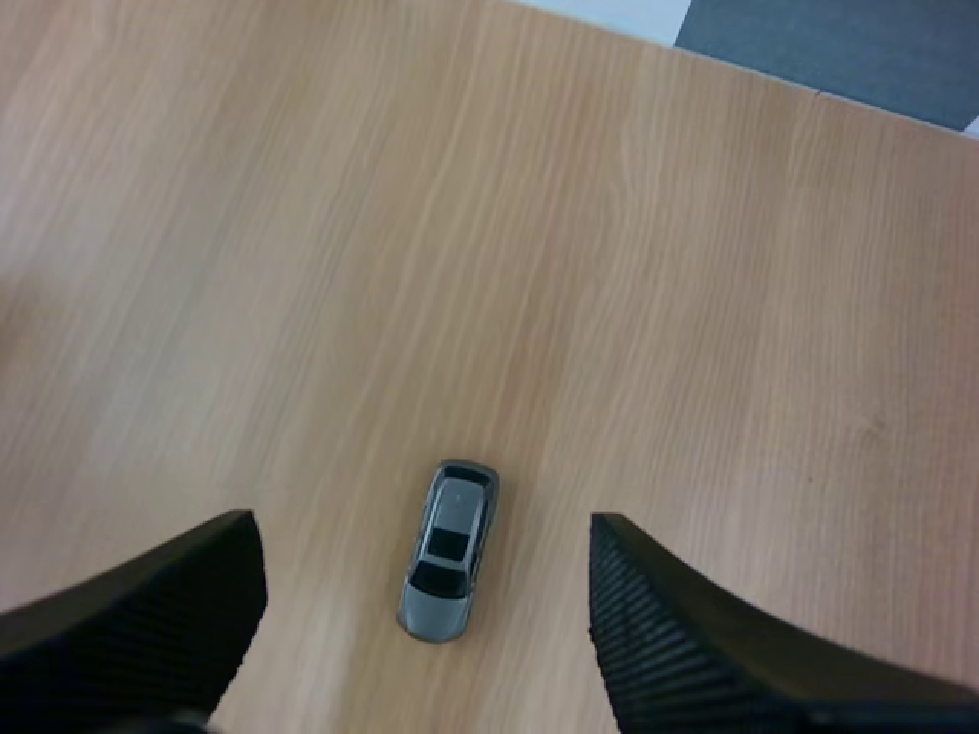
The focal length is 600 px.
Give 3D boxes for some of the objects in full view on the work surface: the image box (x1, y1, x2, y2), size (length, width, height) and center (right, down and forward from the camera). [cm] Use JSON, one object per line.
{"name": "gray toy car", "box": [398, 460, 499, 642], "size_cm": [6.6, 2.6, 2.1], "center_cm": [-1.5, 7.0, 22.6]}

